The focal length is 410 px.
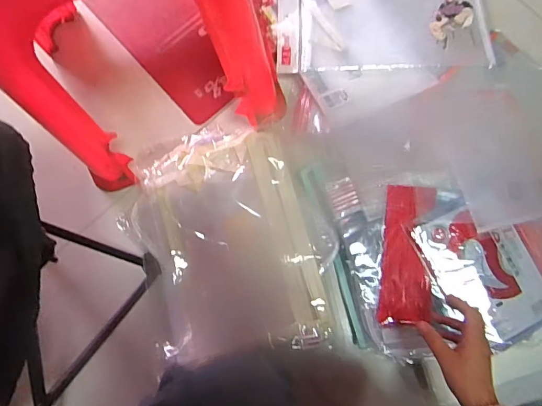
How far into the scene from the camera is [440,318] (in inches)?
24.36

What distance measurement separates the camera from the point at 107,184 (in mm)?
771

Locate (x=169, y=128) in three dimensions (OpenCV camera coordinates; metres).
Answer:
(-0.199, -0.145, 0.800)

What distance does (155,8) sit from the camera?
0.858m

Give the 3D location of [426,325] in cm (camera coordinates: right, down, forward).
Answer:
(21.2, 16.8, 56.0)

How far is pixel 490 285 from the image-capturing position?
65.7 cm

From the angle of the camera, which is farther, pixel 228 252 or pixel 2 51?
pixel 228 252

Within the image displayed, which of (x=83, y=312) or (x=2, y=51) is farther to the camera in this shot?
(x=83, y=312)

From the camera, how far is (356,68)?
763mm

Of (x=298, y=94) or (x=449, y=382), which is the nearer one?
(x=449, y=382)

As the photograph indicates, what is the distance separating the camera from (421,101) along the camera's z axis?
2.391 feet

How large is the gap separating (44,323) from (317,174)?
22.44 inches

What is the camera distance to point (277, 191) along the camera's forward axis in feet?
2.380

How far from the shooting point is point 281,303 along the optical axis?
0.695m

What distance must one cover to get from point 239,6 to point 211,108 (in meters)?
0.313

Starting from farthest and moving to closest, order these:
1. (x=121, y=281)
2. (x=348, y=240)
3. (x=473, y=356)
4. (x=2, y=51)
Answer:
(x=121, y=281) → (x=348, y=240) → (x=473, y=356) → (x=2, y=51)

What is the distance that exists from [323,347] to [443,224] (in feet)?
0.934

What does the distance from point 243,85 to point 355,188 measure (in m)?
0.254

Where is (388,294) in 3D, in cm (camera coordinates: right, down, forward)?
(19.1, 14.9, 66.3)

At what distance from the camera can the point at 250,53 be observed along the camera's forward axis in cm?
60.5

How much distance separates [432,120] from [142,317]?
0.648 metres

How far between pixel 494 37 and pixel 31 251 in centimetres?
86.3

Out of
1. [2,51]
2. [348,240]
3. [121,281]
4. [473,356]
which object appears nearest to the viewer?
[2,51]
